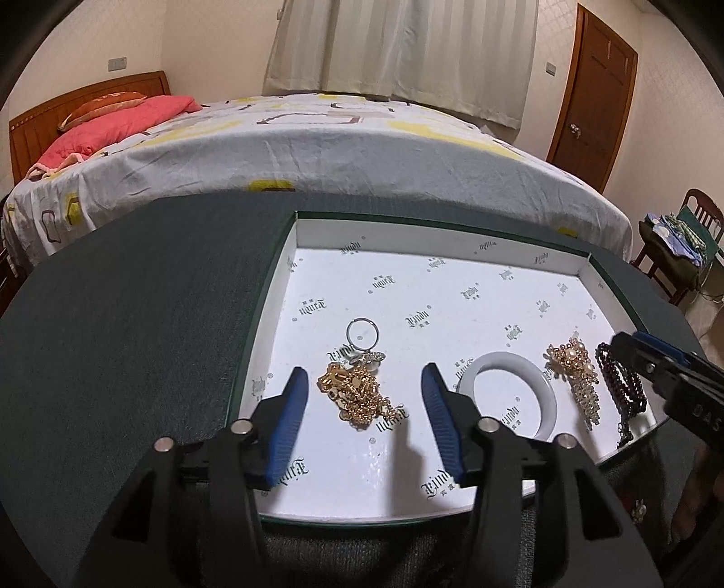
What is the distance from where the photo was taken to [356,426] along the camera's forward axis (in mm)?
130

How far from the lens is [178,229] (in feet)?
0.866

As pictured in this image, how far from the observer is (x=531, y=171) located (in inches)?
15.15

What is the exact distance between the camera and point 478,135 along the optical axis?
2.000 ft

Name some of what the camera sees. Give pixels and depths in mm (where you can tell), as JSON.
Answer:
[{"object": "white bangle", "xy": [507, 400]}, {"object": "silver ring", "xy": [367, 357]}, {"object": "gold pearl brooch", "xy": [575, 376], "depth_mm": 153}, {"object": "white-lined tray", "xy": [317, 253], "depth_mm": 229}, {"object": "bed", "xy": [317, 149], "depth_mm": 374}, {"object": "dark table", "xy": [136, 316], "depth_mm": 163}]

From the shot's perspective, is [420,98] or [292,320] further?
[420,98]

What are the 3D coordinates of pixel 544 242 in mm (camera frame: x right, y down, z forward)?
(183, -63, 236)

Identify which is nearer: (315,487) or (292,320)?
(315,487)

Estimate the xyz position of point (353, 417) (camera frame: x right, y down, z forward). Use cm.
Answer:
(-0.6, 5.7, 13.1)

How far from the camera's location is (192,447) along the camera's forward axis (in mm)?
66

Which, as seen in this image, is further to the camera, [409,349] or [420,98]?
[420,98]

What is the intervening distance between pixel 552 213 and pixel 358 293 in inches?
17.95

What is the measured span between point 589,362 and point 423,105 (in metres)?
1.758

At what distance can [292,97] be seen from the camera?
110.1 cm

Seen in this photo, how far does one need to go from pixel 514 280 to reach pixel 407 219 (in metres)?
0.117

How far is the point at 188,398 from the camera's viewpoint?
128 mm

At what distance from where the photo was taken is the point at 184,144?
348mm

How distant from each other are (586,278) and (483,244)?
0.499 feet
